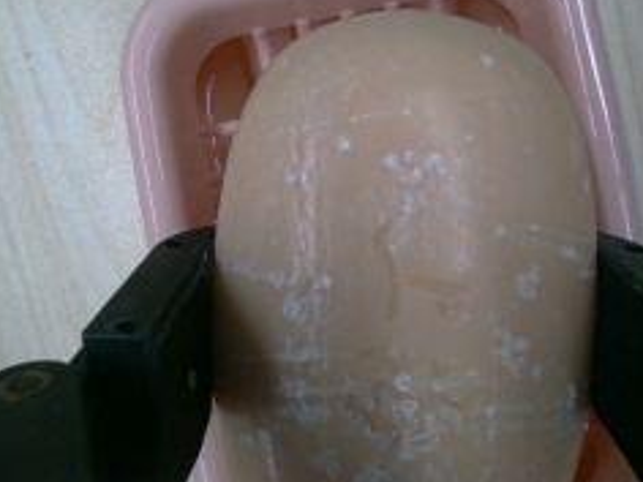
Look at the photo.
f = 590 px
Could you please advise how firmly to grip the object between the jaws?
Gently but securely, as it may slip.
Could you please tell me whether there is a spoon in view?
No, there isn't.
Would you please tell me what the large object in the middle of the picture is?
It looks like a tan bar of soap with whitish marks on it.
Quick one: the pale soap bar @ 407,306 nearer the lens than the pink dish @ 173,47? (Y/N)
Y
